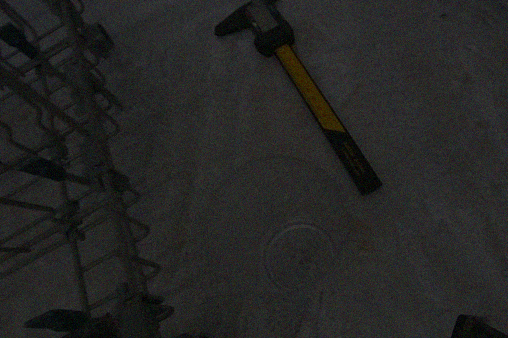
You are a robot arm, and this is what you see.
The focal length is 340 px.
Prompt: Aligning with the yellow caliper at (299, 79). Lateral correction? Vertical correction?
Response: Jog 0.6 inches to the right and 1.8 inches up.

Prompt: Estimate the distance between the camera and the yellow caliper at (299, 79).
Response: It's about 11.3 inches away.

